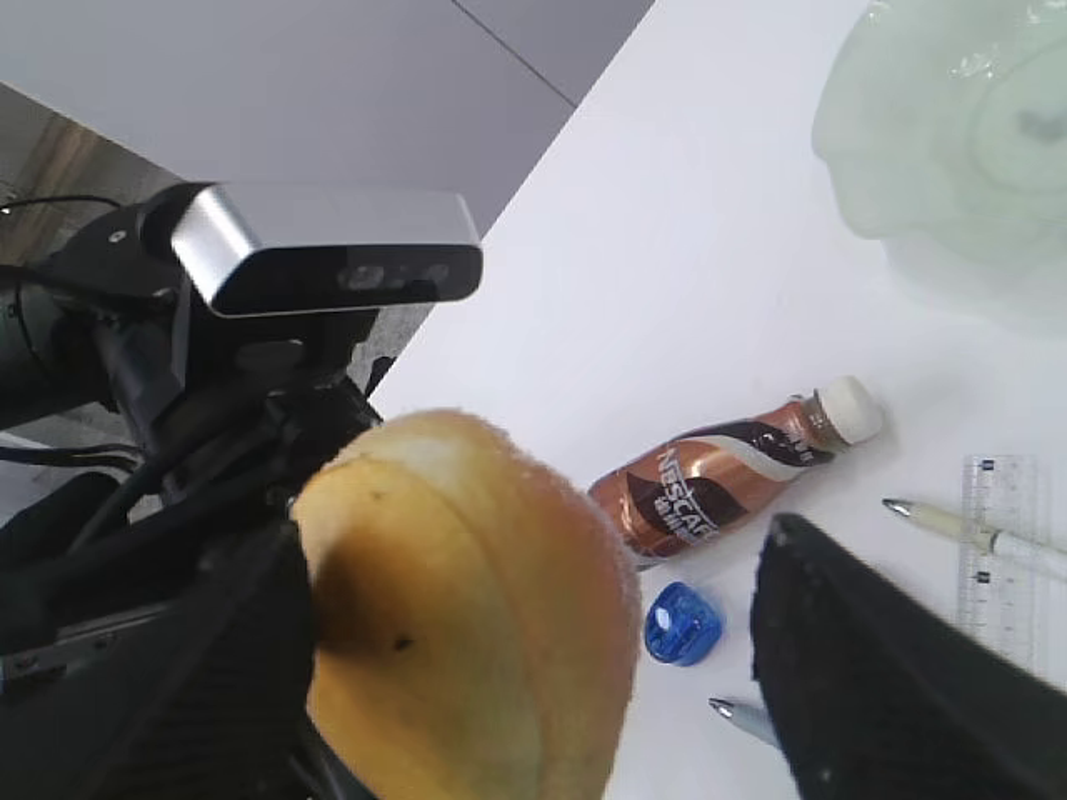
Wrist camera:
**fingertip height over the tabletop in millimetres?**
~317 millimeters

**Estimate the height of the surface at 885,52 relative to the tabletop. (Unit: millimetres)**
~40 millimeters

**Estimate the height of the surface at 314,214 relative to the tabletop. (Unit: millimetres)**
~342 millimeters

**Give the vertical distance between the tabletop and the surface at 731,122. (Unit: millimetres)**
~0 millimeters

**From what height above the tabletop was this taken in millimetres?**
~398 millimeters

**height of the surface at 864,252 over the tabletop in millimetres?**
~0 millimeters

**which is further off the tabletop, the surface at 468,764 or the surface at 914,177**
the surface at 468,764

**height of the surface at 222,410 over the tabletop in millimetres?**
~332 millimeters

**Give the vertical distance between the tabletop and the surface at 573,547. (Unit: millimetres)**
~314 millimeters

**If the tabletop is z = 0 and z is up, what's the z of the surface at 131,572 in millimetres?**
~335 millimeters

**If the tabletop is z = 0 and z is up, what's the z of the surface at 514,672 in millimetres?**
~319 millimeters

